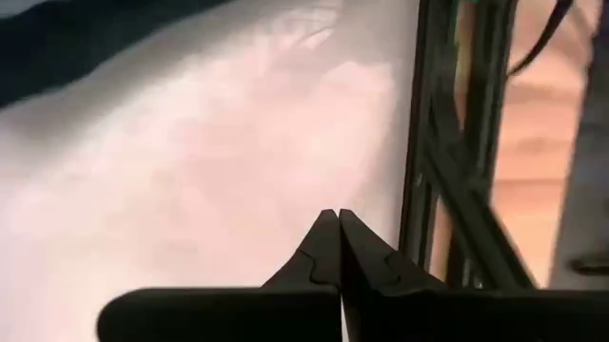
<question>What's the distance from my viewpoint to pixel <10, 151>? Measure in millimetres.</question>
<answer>Roughly 172 mm.</answer>
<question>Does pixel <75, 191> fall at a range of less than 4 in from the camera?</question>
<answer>no</answer>
